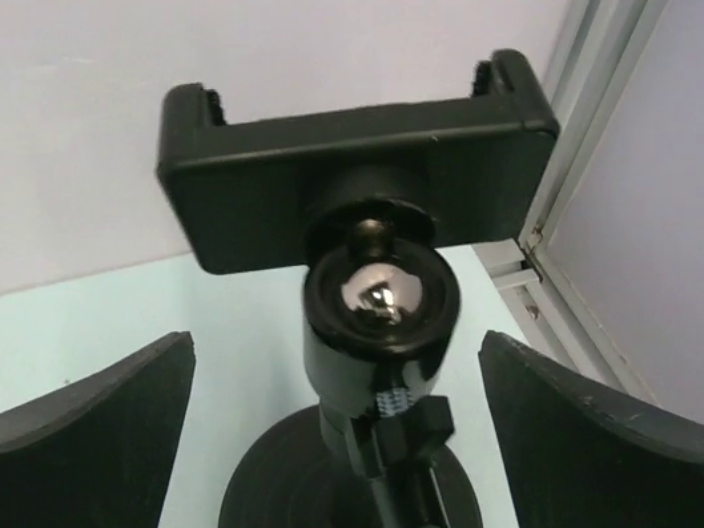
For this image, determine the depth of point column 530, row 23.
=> 264 millimeters.
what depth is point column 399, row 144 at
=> 87 millimeters.
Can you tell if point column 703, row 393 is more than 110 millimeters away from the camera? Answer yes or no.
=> Yes.
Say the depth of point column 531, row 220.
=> 348 millimeters.
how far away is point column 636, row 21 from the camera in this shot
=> 253 millimeters.
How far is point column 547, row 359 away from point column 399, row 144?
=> 63 millimeters.
